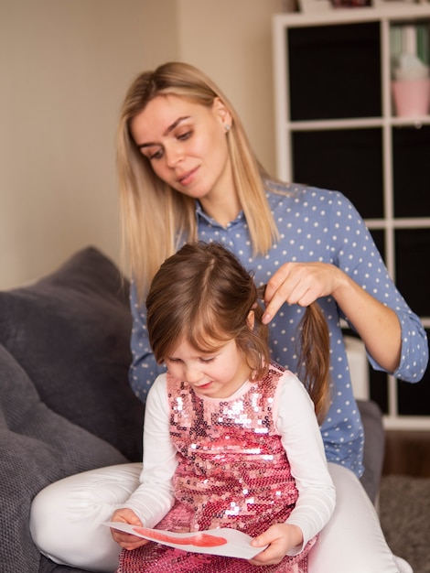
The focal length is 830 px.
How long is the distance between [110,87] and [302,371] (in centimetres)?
185

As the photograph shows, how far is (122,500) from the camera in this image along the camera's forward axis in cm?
148

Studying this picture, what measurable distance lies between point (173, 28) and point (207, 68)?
0.25 m

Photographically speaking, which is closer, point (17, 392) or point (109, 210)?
point (17, 392)

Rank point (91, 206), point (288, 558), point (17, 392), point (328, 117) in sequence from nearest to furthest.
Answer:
point (288, 558)
point (17, 392)
point (91, 206)
point (328, 117)

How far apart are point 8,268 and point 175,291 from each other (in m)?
1.10

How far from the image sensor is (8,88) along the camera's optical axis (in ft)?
7.41

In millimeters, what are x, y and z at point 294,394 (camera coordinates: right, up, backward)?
(132, -180, -1388)

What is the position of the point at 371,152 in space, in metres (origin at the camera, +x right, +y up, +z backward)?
(0.67, 0.57, -3.54)

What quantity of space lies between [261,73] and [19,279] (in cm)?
203

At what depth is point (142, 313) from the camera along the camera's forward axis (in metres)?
1.87

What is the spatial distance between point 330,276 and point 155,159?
507 mm

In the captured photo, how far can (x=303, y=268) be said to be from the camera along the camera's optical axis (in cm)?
143

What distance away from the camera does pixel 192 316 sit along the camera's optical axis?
1.29 metres

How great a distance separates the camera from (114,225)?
3.31 m

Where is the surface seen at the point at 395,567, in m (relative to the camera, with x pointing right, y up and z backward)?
(0.27, -0.42, -1.23)

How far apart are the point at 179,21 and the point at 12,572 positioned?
3194 millimetres

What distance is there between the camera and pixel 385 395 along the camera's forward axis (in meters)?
3.63

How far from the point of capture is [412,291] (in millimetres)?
3523

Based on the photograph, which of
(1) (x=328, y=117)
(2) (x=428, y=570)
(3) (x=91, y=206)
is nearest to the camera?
(2) (x=428, y=570)

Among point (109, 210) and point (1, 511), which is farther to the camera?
point (109, 210)

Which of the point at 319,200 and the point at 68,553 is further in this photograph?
the point at 319,200

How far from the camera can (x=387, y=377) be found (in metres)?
3.60
